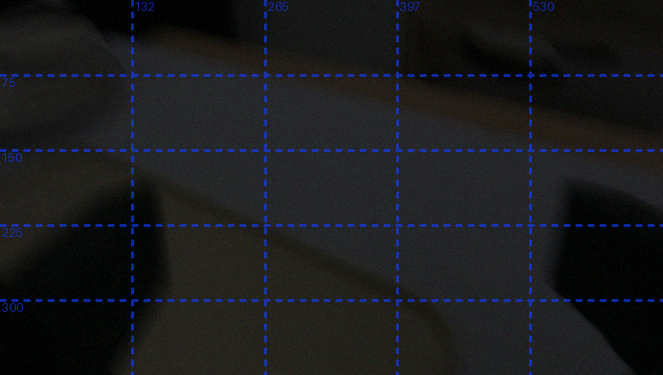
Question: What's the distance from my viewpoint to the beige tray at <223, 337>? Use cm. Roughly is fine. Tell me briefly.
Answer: Roughly 26 centimeters.

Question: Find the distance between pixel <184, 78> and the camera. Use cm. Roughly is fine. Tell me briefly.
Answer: Roughly 52 centimeters from the viewpoint.

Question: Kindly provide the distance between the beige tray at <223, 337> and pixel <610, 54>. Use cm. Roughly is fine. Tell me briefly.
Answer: Somewhere around 211 centimeters.

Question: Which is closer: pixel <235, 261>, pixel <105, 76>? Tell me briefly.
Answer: Pixel <235, 261>.

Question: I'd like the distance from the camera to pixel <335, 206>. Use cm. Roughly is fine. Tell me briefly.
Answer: Somewhere near 34 centimeters.

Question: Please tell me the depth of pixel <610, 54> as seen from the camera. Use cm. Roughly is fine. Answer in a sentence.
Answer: Its depth is about 185 centimeters.

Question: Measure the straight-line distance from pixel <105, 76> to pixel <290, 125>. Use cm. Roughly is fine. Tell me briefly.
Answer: About 22 centimeters, straight-line.

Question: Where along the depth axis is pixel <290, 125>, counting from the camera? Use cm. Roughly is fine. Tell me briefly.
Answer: About 43 centimeters from the camera.

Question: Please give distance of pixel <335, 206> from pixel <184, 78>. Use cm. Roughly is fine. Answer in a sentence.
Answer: The distance is about 30 centimeters.

